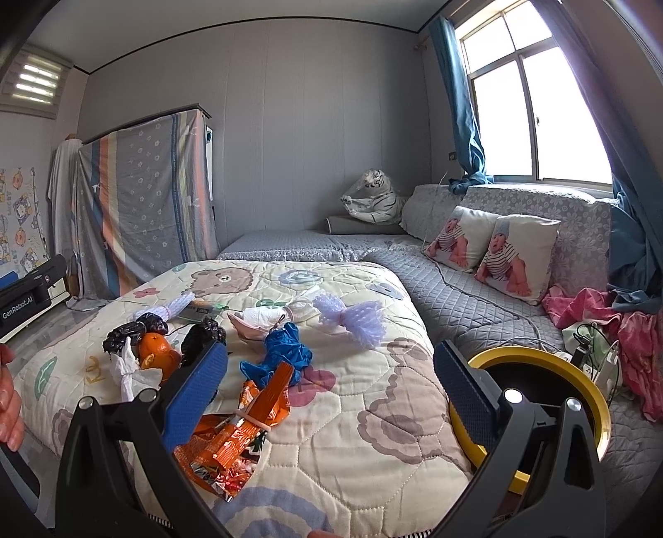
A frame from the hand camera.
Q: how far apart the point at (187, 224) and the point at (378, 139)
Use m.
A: Roughly 1.978 meters.
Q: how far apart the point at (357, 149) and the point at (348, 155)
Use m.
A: Roughly 0.123 meters.
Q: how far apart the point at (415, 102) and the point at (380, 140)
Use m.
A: Roughly 0.665 meters.
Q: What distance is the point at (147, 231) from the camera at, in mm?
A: Roughly 1742 millimeters.
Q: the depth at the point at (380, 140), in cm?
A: Roughly 234.0 centimeters.
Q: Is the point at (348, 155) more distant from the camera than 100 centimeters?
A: Yes.
